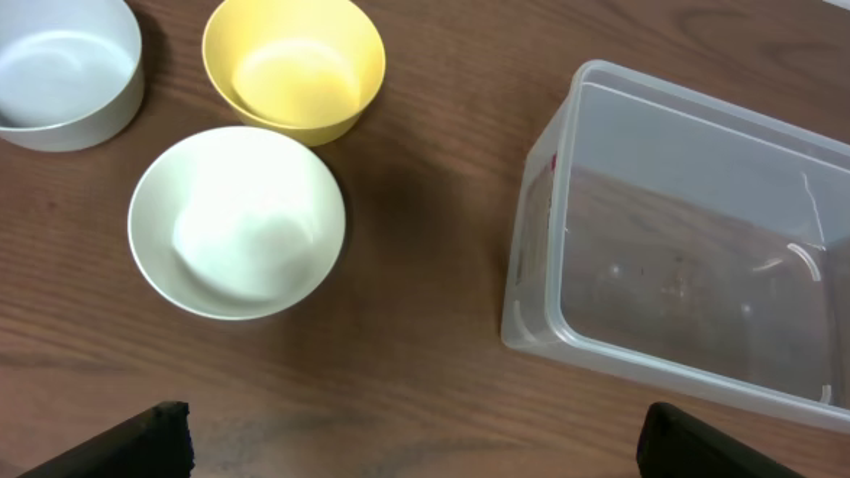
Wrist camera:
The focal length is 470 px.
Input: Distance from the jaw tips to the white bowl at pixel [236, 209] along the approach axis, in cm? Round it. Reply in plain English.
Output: Ignoring sideways offset, the white bowl at pixel [236, 209] is ahead of the fingertips along the gripper's axis by 23 centimeters.
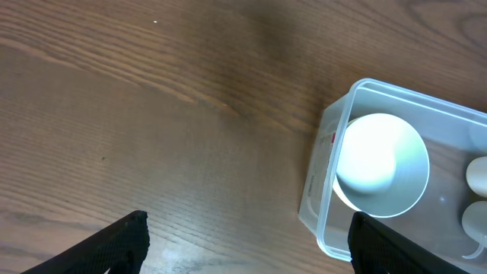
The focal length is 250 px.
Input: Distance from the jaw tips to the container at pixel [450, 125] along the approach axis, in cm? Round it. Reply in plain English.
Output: Ignoring sideways offset, the container at pixel [450, 125] is ahead of the fingertips along the gripper's axis by 21 centimeters.
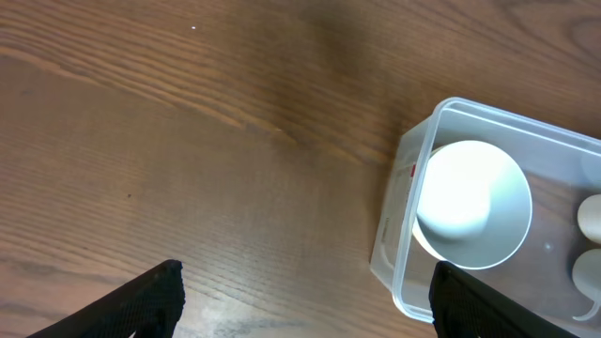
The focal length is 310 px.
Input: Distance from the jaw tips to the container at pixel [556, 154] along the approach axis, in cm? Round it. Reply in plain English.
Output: Ignoring sideways offset, the container at pixel [556, 154] is ahead of the fingertips along the gripper's axis by 20 centimeters.
